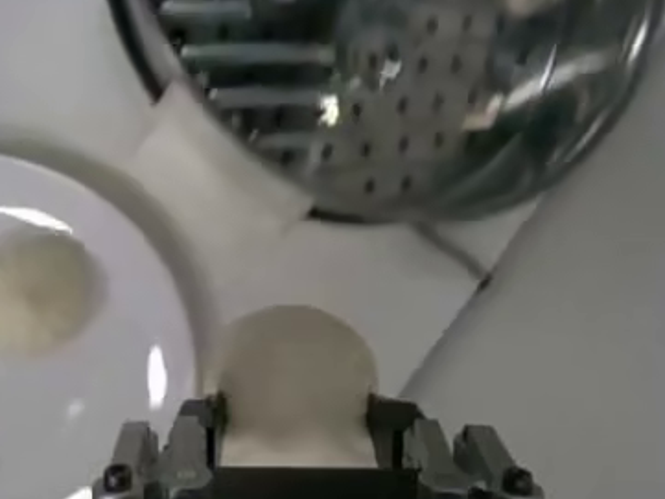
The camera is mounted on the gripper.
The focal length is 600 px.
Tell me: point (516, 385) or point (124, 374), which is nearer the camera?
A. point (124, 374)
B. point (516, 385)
A. point (124, 374)
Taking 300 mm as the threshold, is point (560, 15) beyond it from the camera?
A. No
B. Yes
B. Yes
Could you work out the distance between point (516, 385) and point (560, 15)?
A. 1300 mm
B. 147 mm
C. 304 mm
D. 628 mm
C. 304 mm
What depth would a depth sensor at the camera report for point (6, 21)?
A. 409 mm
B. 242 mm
A. 409 mm
